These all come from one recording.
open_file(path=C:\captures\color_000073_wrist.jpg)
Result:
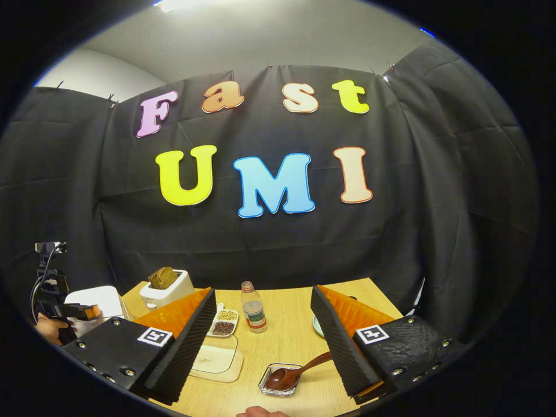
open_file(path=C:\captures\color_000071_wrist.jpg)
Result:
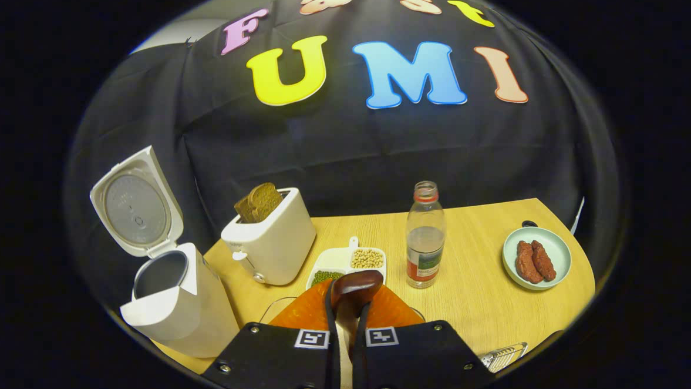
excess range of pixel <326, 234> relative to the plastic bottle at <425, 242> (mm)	293
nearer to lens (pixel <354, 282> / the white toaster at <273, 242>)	pixel <354, 282>
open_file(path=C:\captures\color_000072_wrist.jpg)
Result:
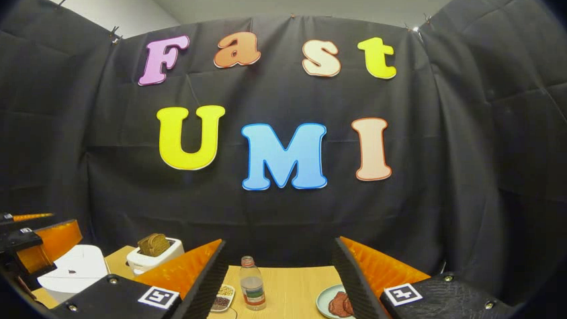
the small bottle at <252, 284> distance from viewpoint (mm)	476
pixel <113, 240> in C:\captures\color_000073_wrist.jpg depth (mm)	746
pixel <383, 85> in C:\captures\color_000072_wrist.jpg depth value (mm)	939
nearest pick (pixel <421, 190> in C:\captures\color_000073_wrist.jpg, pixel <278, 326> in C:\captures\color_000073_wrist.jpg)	pixel <278, 326> in C:\captures\color_000073_wrist.jpg
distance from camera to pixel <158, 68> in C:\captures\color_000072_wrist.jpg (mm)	860
